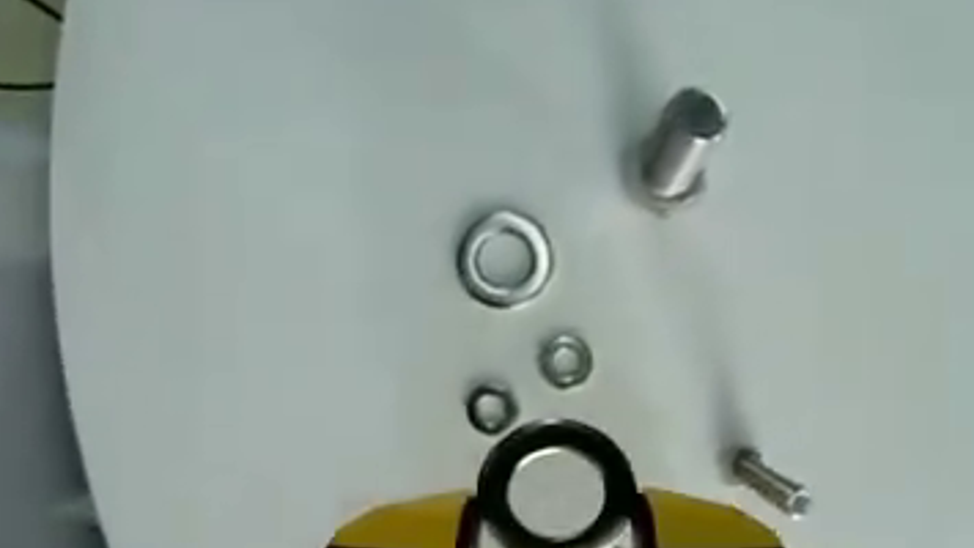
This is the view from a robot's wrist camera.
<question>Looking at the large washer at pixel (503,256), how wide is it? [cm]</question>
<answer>4</answer>
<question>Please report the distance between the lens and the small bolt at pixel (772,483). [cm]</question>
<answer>16</answer>
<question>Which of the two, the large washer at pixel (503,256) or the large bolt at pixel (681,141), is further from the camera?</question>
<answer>large washer</answer>
